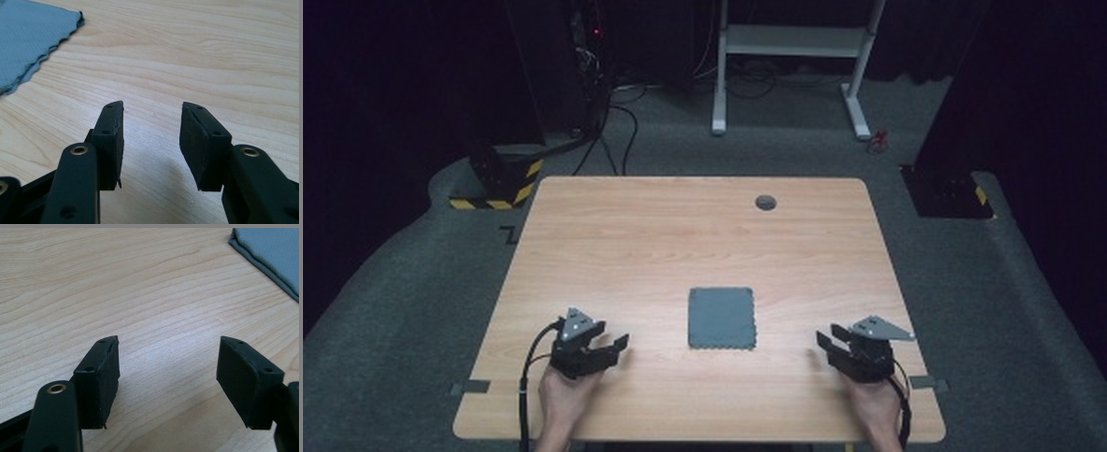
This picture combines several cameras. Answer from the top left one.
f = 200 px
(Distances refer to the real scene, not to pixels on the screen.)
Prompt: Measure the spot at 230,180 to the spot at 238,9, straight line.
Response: 21.1 cm

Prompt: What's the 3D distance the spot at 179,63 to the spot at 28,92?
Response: 12.6 cm

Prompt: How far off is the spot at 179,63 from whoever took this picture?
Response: 17.3 cm

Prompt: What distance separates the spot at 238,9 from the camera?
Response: 22.0 cm

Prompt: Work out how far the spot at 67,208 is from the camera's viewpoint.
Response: 4.9 cm

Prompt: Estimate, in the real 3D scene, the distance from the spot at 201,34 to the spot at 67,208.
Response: 18.9 cm

